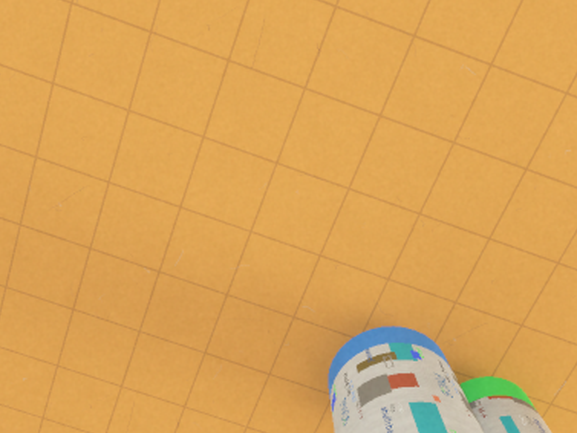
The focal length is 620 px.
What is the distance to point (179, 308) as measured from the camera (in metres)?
0.277

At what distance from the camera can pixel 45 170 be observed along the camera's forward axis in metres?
0.256

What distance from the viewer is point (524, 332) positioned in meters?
0.284

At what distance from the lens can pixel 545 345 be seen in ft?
0.938

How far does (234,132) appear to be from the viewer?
0.253 meters

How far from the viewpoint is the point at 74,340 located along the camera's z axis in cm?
28.1

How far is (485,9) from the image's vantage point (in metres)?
0.242

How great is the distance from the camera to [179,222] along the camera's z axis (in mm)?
264
